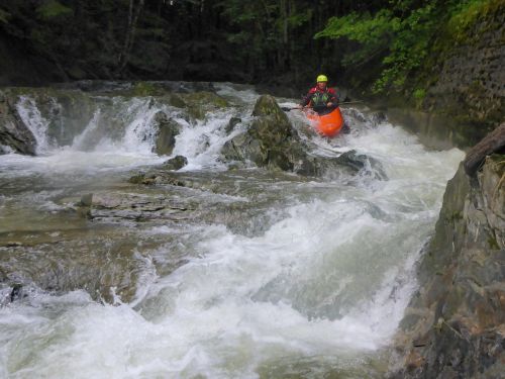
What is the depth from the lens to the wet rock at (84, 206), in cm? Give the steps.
Edge pixels: (89, 193), (87, 218)
Real size across the view ≈ 34.8 cm
Apparent size = √((89 − 87)² + (218 − 193)²) = 25 px
Focal length ≈ 480 px
Depth = focal length × real size / apparent size = 480 × 34.8 / 25 = 668.2 cm
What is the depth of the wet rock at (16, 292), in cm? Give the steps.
Edge pixels: (16, 283), (13, 301)
Real size across the view ≈ 18.3 cm
Apparent size = √((16 − 13)² + (301 − 283)²) = 18 px
Depth = focal length × real size / apparent size = 480 × 18.3 / 18 = 488.0 cm
